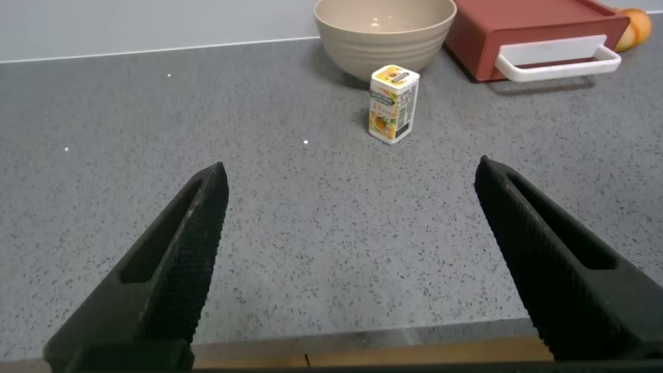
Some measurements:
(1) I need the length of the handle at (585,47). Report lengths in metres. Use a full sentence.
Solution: Measured along its longest side, the handle at (585,47) is about 0.156 metres.
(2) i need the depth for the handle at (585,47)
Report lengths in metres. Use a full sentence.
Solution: From the viewpoint of this photo, the handle at (585,47) is 0.465 metres away.
